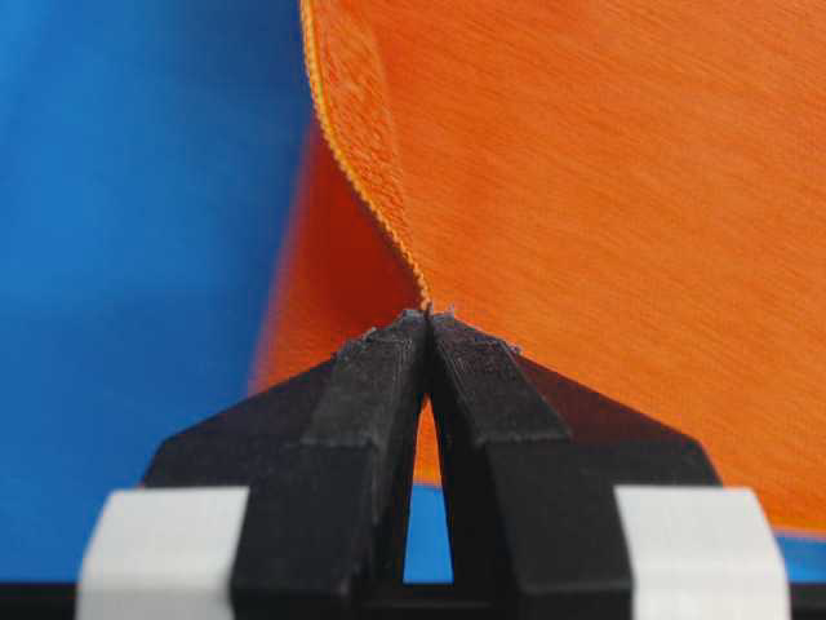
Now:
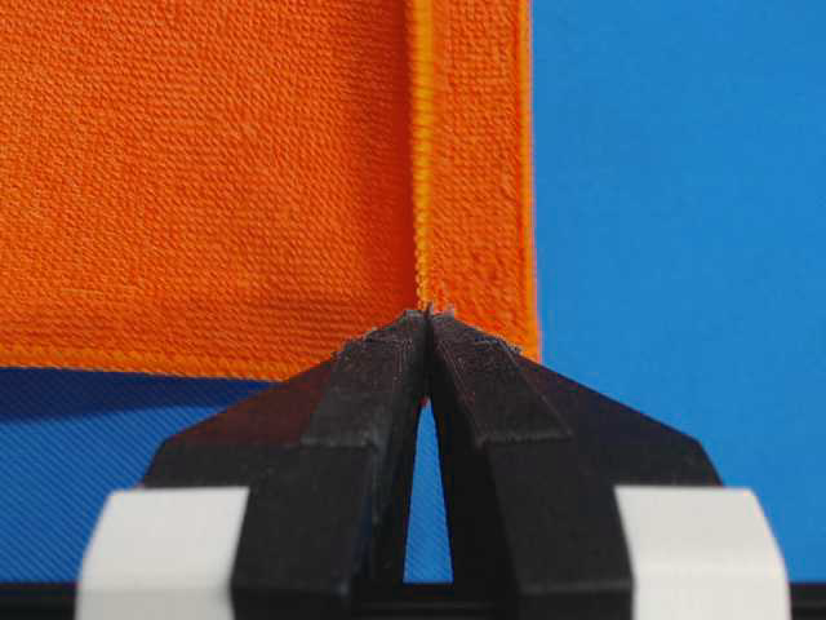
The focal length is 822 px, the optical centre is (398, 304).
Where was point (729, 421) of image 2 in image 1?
out of view
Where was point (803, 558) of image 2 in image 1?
out of view
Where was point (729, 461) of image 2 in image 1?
out of view
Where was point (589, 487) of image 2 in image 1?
on the gripper
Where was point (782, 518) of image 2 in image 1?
out of view
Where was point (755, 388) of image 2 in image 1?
out of view
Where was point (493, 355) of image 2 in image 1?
on the gripper
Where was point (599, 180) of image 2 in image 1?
out of view
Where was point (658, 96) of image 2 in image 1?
out of view
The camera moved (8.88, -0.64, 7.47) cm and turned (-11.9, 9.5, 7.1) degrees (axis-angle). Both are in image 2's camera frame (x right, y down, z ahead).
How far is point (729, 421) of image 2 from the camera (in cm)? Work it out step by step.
Same point in image 1: out of view, so can't triangulate
Depth ~ 20.5 cm
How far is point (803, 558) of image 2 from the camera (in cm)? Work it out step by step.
Same point in image 1: out of view, so can't triangulate
Depth ~ 20.6 cm
